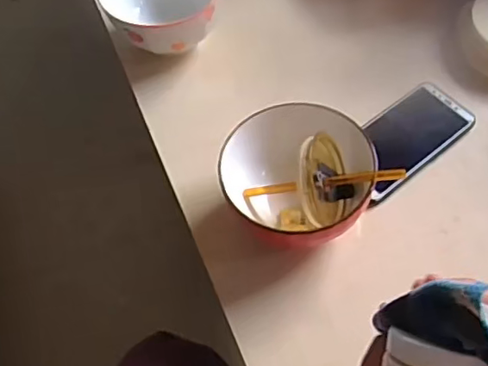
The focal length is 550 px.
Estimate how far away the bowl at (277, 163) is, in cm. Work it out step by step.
Endpoints: (217, 168), (377, 168)
Physical size ≈ 14.4 cm
Size in pixels = 377 - 217 = 160 px
Distance from the camera = focal length · physical size / size in pixels = 550 · 14.4 / 160 = 49.5 cm
